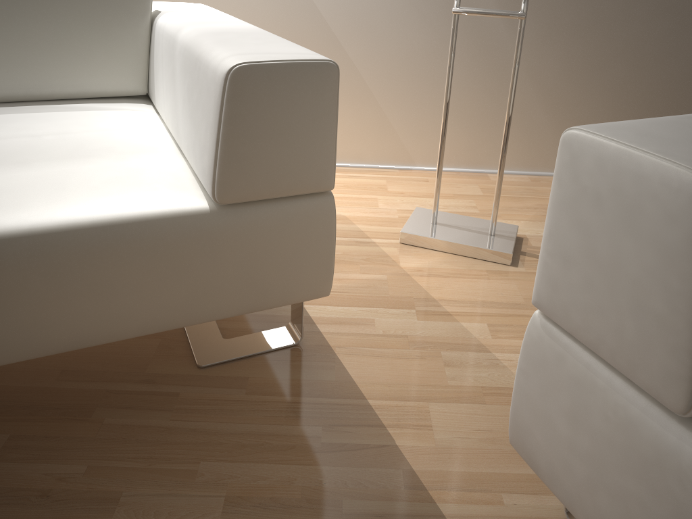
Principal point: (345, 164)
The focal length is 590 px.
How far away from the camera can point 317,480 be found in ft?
2.80

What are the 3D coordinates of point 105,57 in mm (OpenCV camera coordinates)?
(-514, -230, 1265)

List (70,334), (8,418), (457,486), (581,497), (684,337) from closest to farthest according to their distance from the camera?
(684,337), (581,497), (70,334), (457,486), (8,418)

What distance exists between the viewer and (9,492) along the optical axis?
2.66 feet

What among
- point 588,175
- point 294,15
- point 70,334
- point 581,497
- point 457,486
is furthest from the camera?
point 294,15

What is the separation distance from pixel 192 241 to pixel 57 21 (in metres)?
0.68

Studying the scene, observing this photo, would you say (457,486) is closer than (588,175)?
No

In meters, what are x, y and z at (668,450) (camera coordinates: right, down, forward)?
(0.26, 0.23, 0.48)

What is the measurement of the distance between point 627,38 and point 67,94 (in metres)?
1.70

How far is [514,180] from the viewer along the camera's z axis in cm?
206

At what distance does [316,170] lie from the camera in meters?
0.87

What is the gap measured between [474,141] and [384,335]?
3.48 feet

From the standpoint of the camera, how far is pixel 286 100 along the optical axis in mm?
811

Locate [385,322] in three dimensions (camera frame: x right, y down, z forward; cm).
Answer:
(8, 33, 123)

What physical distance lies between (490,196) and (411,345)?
2.83 feet

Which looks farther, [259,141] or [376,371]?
[376,371]

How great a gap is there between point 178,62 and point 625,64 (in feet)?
5.16

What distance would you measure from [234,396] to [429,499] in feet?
1.18

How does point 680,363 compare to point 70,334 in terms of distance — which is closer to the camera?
point 680,363

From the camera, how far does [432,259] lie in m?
1.50

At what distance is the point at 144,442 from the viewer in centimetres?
90

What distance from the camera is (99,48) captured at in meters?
1.26

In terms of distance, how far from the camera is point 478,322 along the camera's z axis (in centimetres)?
125
